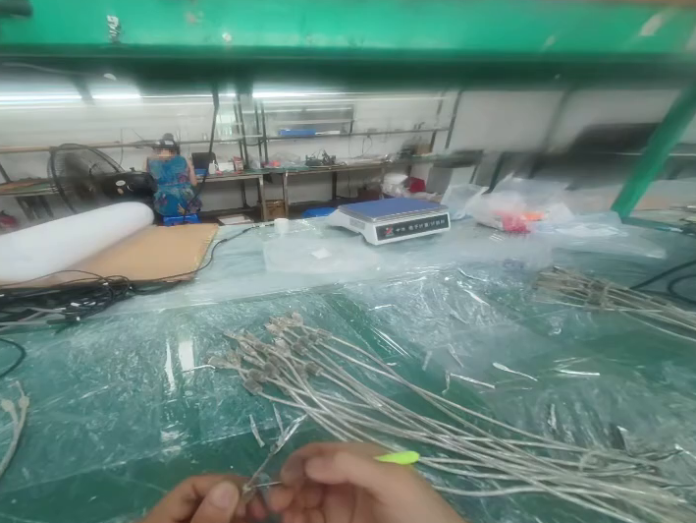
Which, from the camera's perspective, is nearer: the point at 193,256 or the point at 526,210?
the point at 193,256

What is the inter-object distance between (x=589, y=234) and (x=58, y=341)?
1.259 meters

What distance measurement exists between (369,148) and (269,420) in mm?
3815

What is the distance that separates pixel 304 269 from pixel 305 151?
9.935ft

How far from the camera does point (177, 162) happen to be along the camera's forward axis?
2139 millimetres

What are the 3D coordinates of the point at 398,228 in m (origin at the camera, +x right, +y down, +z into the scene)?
(0.137, -0.124, 0.944)

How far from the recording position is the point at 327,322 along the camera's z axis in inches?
21.16

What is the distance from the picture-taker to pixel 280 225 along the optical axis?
0.999 meters

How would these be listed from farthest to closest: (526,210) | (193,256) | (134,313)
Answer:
(526,210)
(193,256)
(134,313)

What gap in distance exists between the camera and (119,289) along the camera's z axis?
0.556 metres

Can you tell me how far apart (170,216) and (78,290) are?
190.3cm

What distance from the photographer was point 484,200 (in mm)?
1149

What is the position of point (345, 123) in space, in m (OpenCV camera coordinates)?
(-0.054, -2.051, 3.538)

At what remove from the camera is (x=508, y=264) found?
0.834m

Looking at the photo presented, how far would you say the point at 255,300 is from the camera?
0.593 meters

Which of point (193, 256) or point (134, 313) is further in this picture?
point (193, 256)

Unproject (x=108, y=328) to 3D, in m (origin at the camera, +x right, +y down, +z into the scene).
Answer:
(-0.419, 0.158, 0.461)

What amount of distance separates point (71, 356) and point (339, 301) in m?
0.469

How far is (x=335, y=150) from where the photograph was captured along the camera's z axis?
3.433 meters

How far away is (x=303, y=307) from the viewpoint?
1.896 ft

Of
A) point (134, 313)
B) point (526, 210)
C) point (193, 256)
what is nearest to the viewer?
point (134, 313)

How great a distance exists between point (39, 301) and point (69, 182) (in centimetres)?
92.9
